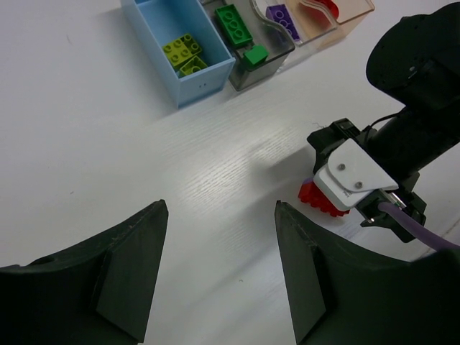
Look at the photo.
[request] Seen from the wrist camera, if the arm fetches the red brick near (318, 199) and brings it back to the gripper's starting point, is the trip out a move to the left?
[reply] no
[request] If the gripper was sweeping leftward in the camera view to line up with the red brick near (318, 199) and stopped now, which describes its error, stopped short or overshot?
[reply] overshot
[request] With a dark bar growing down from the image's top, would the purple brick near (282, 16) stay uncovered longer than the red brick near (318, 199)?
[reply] no
